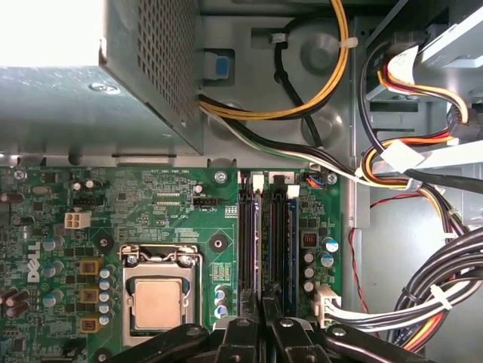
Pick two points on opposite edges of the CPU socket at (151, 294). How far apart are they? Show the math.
Actual size: about 4.9 cm
Edge pixels: (123, 295), (201, 293)
Size in pixels = sqrt((201 - 123)^2 + (295 - 293)^2) = 78 px
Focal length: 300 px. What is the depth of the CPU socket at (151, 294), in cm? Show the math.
Depth = focal length * actual size / size in pixels = 300 * 4.9 / 78 = 18.8 cm
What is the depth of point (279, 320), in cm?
10.9
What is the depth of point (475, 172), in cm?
13.5
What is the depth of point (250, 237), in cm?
18.5
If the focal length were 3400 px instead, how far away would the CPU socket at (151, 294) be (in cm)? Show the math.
Depth = focal length * actual size / size in pixels = 3400 * 4.9 / 78 = 213.6 cm
